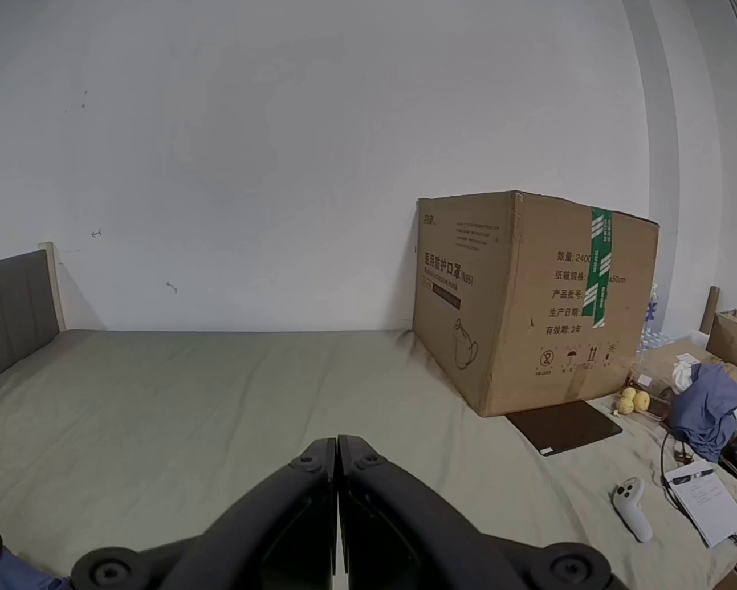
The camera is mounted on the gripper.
Weighing point (399, 235) against point (175, 382) for camera distance, the nearer is point (175, 382).
Between point (412, 377) and point (290, 419), the one that comes first in depth is point (290, 419).
The camera depth at point (117, 219) is 96.1 centimetres.
Measured in 3D, the distance from point (348, 328) to point (412, 377) is 43.0 centimetres.
